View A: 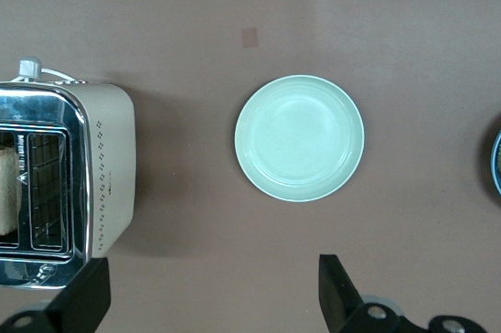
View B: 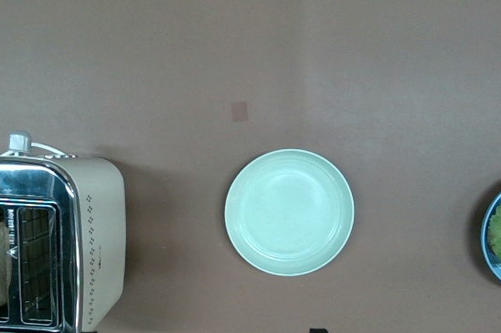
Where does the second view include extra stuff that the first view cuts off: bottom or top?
Top
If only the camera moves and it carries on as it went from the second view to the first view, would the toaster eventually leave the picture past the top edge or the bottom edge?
The top edge
